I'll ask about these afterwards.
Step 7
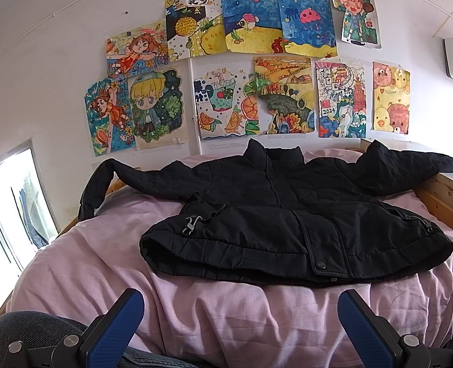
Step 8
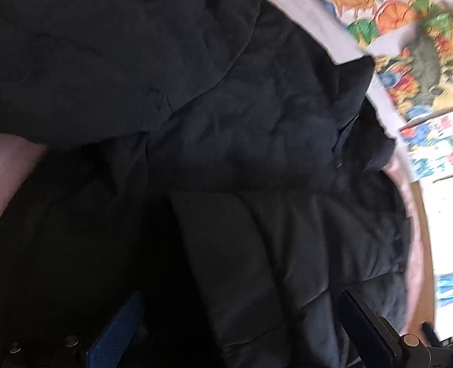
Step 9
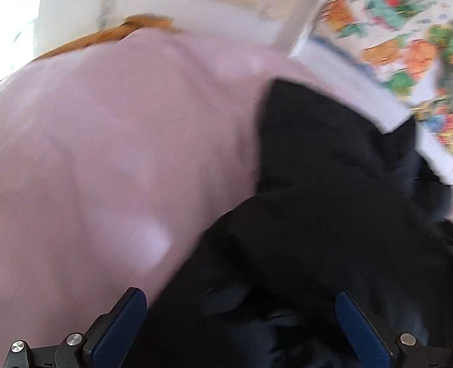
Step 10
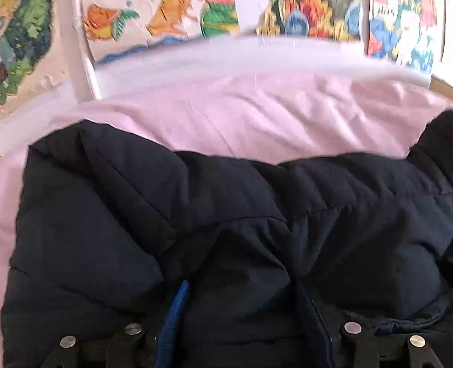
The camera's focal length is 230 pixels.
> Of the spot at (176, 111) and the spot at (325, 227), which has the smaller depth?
The spot at (325, 227) is in front.
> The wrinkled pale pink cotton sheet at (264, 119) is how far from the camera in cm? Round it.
Around 25 centimeters.
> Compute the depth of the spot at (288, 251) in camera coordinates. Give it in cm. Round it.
The spot at (288, 251) sits about 11 centimeters away.
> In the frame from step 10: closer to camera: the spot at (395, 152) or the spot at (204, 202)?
Going with the spot at (204, 202).
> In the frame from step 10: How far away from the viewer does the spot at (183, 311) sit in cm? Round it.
Close to 9 centimeters.
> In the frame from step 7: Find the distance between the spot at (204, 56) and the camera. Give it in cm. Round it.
I'd say 91 centimeters.
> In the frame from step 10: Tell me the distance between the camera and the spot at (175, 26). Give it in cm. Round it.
Approximately 32 centimeters.
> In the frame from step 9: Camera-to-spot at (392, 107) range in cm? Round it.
43 centimeters.
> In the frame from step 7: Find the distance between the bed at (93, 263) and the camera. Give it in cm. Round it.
It's roughly 28 centimeters from the lens.
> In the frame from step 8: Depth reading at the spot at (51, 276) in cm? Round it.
It's roughly 8 centimeters from the lens.
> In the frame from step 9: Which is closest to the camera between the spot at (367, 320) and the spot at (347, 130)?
Should be the spot at (367, 320).
